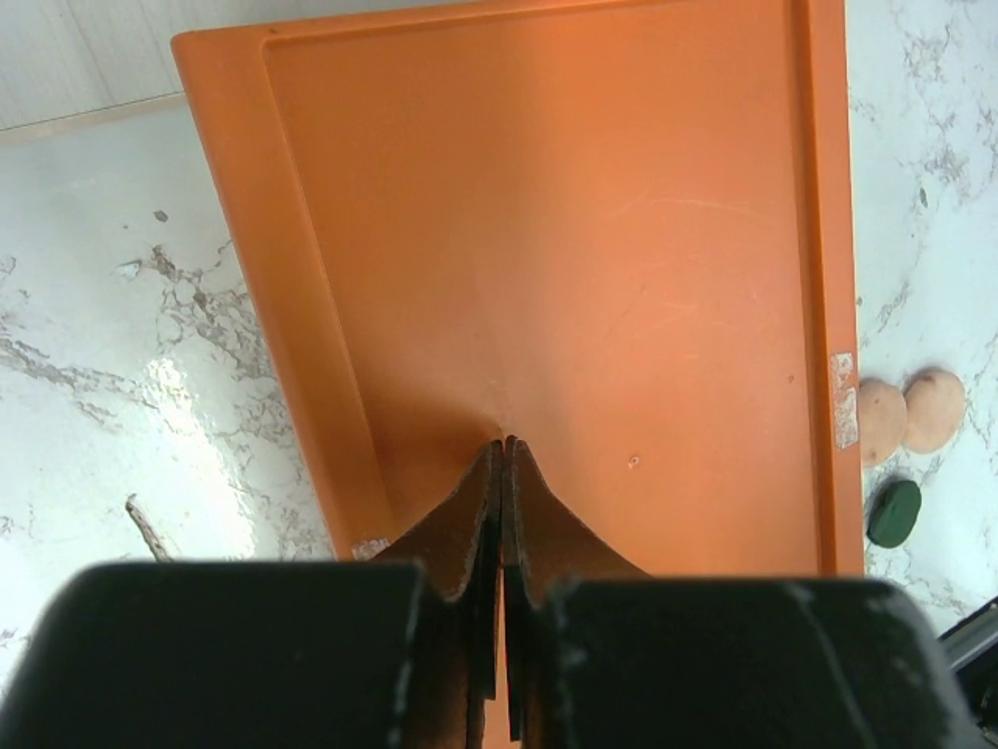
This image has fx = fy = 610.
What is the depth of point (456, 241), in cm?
13.6
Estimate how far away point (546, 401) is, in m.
0.154
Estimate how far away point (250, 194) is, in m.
0.118
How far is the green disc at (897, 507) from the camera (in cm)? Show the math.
Real size ≈ 4.9 cm
Edge pixels: (882, 545), (908, 481)
Size in the image = √((908 − 882)² + (545 − 481)²) = 69 px
Distance from the camera = focal length × real size / size in the image = 610 × 4.9 / 69 = 43.3 cm
